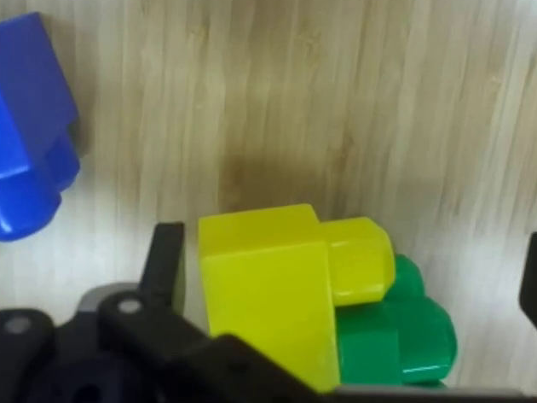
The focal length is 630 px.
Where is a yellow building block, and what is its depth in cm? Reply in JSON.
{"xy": [290, 264], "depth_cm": 16.4}
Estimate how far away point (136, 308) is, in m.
0.11
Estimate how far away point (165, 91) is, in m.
0.22
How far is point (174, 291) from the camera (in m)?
0.13
